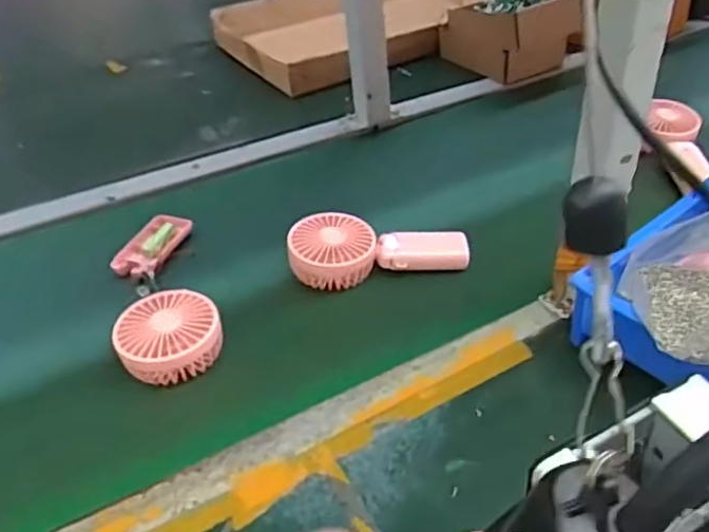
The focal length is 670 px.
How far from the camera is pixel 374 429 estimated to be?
55.3cm

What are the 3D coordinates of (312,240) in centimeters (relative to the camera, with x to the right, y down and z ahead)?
(-4.1, -2.6, 69.4)

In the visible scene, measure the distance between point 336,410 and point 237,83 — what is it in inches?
26.09

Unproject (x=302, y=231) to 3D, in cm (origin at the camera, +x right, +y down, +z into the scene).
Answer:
(-5.2, -3.5, 70.3)

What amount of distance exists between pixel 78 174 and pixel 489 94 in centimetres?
59.6

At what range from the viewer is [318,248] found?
687 mm

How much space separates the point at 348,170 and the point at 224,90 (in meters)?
0.289

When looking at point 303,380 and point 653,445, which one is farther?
point 303,380

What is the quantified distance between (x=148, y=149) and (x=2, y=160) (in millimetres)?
188

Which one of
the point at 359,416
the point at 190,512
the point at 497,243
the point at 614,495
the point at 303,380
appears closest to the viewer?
the point at 614,495

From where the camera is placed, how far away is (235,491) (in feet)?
1.711

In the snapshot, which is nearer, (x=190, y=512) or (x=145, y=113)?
(x=190, y=512)

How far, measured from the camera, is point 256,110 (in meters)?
1.016

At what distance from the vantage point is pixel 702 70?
1061mm

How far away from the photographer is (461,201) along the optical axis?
829 millimetres

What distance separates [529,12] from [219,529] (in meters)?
0.765

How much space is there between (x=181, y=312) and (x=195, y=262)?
0.457 feet

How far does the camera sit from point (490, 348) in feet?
1.970

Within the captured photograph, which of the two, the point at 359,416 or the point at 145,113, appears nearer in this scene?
the point at 359,416

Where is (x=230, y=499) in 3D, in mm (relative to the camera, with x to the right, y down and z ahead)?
(-92, 176, 517)

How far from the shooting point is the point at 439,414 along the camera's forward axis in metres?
0.558

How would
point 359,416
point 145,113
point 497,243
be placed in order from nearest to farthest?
1. point 359,416
2. point 497,243
3. point 145,113

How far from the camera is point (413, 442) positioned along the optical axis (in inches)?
21.19
